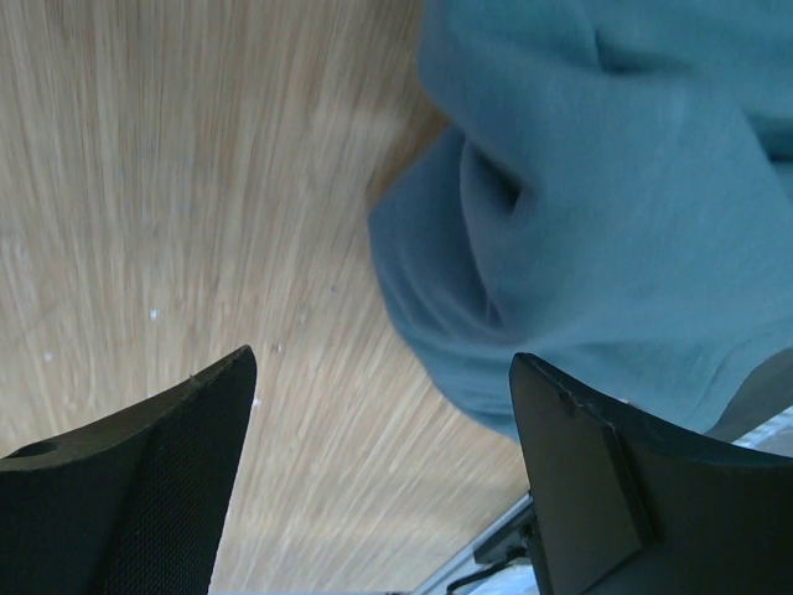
Query: Is the blue-grey cloth seen at (592, 223) less than 4 centimeters from the gripper's fingertips?
Result: no
